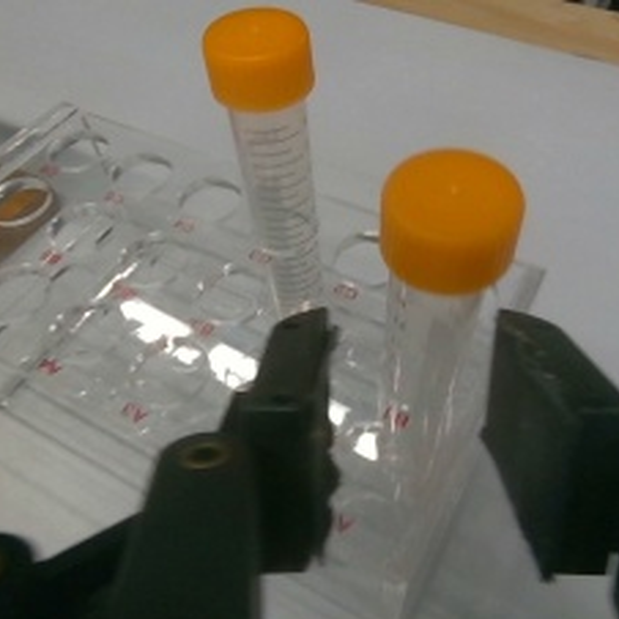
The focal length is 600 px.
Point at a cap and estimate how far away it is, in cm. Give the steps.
Location: (453, 193)
Opposite edges: (453, 152), (453, 294)
Apparent span = 294 - 152 = 142 px
Actual span: about 2.2 cm
Distance from the camera = focal length * actual span / apparent span = 600 * 2.2 / 142 = 9.3 cm
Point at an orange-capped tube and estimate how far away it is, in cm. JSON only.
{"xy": [258, 53], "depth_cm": 10.9}
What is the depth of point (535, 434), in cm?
8.2
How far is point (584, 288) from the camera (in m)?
0.228
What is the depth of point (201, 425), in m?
0.123
